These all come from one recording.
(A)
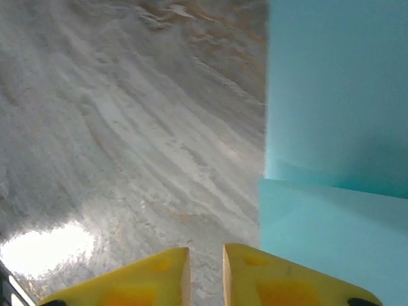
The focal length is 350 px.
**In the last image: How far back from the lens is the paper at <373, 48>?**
10.0 cm

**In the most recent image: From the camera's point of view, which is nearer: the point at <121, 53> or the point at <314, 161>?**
the point at <314, 161>

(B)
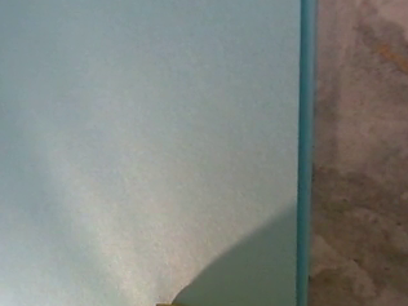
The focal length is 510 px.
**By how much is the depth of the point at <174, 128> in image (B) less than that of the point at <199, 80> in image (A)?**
6.0 cm

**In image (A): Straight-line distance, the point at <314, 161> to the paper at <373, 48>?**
4.1 cm

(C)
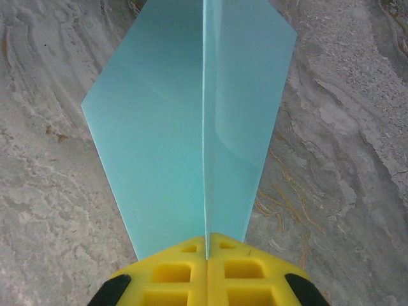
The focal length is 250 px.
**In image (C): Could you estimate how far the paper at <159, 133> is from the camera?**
12.7 cm

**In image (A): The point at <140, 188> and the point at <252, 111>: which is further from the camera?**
the point at <140, 188>

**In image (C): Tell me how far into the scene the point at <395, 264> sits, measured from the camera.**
11.9 cm

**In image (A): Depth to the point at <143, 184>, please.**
17.7 cm

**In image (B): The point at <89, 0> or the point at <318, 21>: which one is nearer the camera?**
the point at <318, 21>

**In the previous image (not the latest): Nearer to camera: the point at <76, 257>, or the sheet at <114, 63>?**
the sheet at <114, 63>

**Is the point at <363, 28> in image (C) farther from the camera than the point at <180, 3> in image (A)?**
yes

